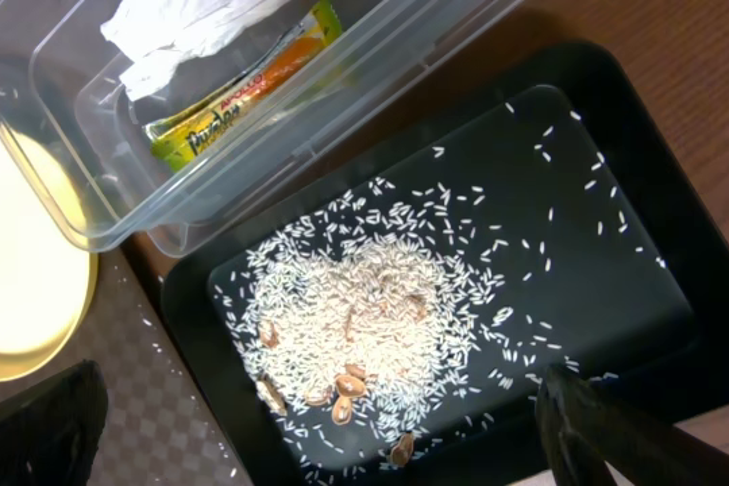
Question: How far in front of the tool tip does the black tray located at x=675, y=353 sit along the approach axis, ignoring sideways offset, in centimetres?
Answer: 11.7

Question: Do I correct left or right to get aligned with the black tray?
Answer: right

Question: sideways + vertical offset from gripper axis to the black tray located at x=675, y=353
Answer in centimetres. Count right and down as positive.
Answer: (19.3, 8.0)

